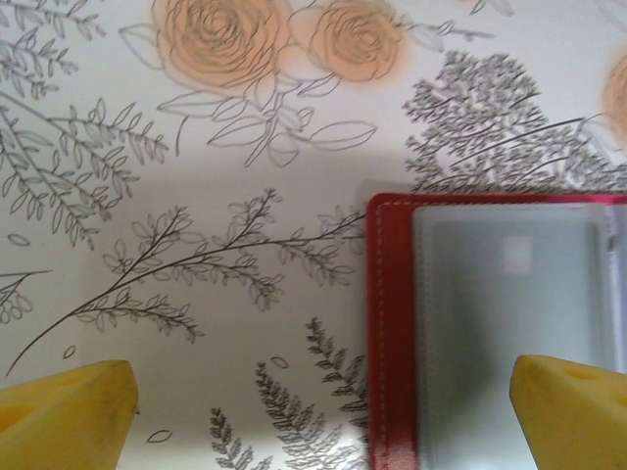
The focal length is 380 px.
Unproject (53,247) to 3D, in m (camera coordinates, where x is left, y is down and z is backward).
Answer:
(0.073, 0.003, -0.105)

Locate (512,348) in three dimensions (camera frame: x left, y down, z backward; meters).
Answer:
(-0.061, 0.035, -0.118)

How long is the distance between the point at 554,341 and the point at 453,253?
0.044m

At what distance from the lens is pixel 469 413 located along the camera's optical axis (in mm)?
116

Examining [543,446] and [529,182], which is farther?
[529,182]

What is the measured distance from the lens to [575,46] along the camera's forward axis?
127mm

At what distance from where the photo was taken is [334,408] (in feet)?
0.370

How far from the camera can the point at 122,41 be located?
0.360 feet

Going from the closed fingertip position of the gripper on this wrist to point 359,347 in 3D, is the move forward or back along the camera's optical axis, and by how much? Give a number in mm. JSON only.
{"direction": "forward", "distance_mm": 21}

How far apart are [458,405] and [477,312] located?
1.14 inches

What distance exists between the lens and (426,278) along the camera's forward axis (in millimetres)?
116

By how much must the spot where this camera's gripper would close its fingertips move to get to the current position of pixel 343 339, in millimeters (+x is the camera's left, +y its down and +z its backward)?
(-6, -3, -20)

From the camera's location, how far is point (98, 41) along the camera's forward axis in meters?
0.109

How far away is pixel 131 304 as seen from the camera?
107 mm

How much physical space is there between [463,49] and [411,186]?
0.159ft

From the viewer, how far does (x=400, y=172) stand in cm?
11.8

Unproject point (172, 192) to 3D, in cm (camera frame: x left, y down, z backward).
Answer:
(4.1, -1.2, -11.0)

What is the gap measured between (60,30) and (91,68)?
0.013 m

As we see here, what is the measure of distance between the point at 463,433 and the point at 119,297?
110 millimetres

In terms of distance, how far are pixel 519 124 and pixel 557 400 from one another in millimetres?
86

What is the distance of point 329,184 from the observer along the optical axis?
11.5 cm

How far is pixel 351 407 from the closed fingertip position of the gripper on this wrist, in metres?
0.027

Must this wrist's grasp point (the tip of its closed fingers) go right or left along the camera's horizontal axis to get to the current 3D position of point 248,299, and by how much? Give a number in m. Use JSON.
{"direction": "left", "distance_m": 0.022}

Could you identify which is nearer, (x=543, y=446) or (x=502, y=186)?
(x=543, y=446)
